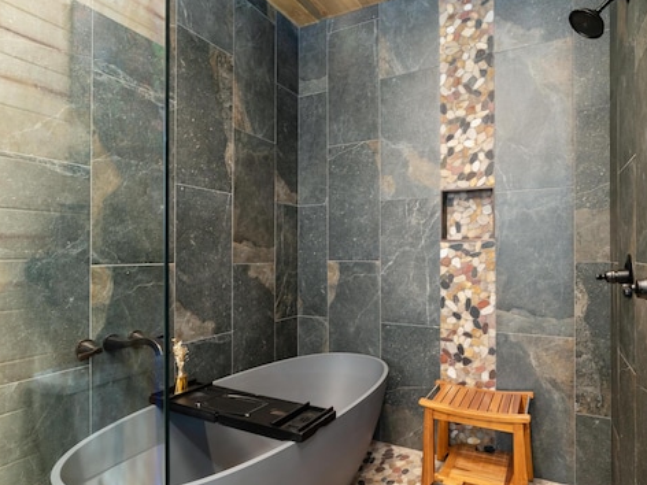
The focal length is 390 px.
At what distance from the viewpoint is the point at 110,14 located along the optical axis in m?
0.93

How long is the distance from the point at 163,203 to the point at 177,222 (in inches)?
41.7

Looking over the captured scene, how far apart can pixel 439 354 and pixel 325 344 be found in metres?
0.73

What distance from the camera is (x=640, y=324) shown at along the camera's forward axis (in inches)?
44.2

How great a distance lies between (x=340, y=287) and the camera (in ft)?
8.03

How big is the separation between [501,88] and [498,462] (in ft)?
6.24

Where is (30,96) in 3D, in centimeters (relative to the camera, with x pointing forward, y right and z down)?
(87, -62, -31)

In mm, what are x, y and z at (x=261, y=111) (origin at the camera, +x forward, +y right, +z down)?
(2360, -362, -775)

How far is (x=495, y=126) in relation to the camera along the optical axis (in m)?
2.02

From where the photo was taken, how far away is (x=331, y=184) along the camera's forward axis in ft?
8.22

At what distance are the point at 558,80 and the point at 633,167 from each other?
865 mm

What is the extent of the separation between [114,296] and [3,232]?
0.79 ft

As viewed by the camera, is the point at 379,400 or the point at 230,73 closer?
the point at 379,400

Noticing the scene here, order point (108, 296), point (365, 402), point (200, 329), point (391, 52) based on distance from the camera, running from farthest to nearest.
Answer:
point (391, 52) → point (200, 329) → point (365, 402) → point (108, 296)

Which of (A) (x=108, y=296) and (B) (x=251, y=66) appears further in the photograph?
(B) (x=251, y=66)

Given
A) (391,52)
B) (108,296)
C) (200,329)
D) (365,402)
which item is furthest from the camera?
(391,52)

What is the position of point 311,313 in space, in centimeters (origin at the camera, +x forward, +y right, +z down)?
(255, -7, 46)

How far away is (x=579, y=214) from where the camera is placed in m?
1.81

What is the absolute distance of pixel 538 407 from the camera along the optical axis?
1.88 meters

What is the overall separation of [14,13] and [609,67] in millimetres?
2181

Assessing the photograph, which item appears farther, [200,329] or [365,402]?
[200,329]

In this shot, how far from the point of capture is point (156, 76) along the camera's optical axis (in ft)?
2.92

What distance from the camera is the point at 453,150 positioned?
2.13 meters
